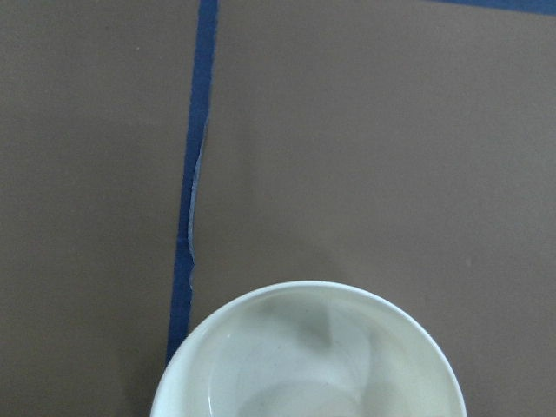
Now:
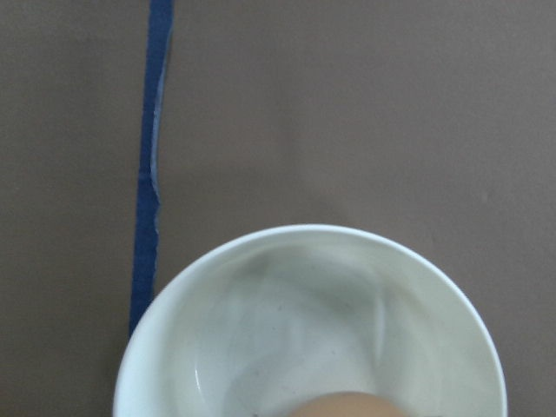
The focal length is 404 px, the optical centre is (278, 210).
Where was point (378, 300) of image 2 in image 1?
[378, 350]
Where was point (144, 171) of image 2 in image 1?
[182, 236]
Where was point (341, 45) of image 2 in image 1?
[350, 134]
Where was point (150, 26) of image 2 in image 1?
[191, 115]
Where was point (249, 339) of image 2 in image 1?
[268, 382]
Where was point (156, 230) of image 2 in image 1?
[191, 286]
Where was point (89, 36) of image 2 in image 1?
[139, 122]
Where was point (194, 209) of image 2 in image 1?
[223, 269]
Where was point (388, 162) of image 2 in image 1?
[388, 232]
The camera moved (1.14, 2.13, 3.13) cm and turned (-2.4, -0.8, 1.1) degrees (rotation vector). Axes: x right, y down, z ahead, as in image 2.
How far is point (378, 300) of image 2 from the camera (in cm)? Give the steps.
Match in image 1: (378, 350)
Lens distortion: small
With the camera's turn undone = (378, 350) rotated by (2.4, 0.8, -1.1) degrees = (385, 330)
Shift in y = 330 − 300 = 30 px
Pixels from centre = 330 − 210 = 120 px
Depth = (focal length × move down − pixels from centre × move ahead) / shift = (404 × 2.13 − 120 × 3.13) / 30 = (860.52 − 375.6) / 30 = 484.92 / 30 = 16.2 cm
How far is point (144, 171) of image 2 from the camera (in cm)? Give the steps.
Match in image 1: (182, 236)
Lens distortion: small
With the camera's turn undone = (182, 236) rotated by (2.4, 0.8, -1.1) degrees = (188, 221)
Shift in y = 221 − 171 = 50 px
Pixels from centre = 221 − 210 = 11 px
Depth = (focal length × move down − pixels from centre × move ahead) / shift = (404 × 2.13 − 11 × 3.13) / 50 = (860.52 − 34.43) / 50 = 826.09 / 50 = 16.5 cm
